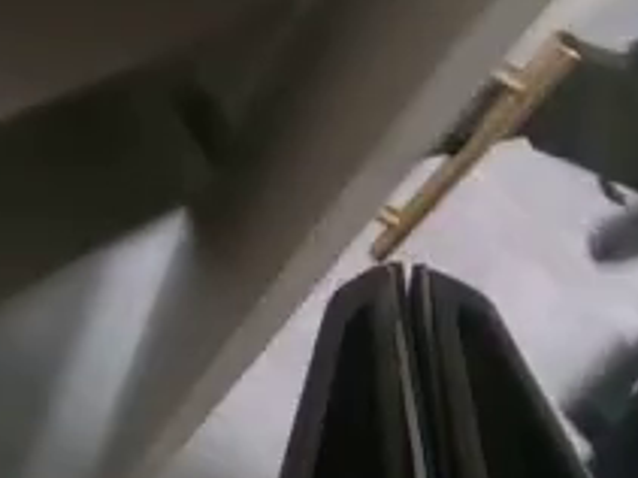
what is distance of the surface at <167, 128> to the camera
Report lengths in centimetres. Approximately 96.7cm.
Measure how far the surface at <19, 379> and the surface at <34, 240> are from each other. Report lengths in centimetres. Approximately 15.2cm.
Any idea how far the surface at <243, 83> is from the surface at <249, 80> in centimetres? Approximately 1.3cm.
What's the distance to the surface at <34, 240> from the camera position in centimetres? Approximately 86.1cm.
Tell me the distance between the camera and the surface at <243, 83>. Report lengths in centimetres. Approximately 87.3cm.
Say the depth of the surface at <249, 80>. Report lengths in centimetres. Approximately 86.2cm.
